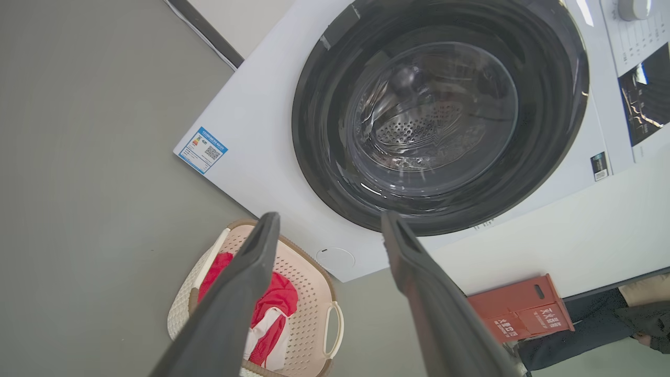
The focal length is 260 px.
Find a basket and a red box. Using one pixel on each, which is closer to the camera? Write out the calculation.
Basket: at (308, 363), depth ~ 48.8 cm
Red box: at (522, 310), depth ~ 126.1 cm
Compare the depths: 48.8 < 126.1
Closer: basket
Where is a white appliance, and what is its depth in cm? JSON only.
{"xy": [236, 145], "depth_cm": 53.5}
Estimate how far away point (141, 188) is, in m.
0.508
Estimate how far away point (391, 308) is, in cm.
93.8
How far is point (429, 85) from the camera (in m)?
0.446
